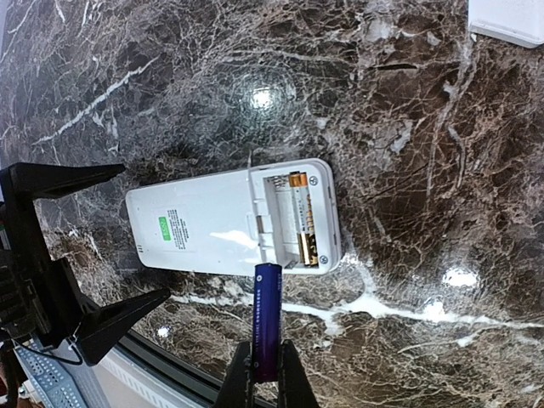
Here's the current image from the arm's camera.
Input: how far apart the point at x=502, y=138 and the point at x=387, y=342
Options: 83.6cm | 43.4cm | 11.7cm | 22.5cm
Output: 11.7cm
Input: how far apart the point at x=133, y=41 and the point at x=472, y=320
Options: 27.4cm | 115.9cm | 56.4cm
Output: 27.4cm
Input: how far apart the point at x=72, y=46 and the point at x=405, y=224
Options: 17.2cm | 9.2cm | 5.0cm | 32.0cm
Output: 32.0cm
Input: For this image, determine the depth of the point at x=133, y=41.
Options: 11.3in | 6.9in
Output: 6.9in
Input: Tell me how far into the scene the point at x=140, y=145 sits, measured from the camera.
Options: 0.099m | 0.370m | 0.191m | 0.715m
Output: 0.191m
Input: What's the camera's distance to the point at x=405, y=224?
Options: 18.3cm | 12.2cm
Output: 12.2cm
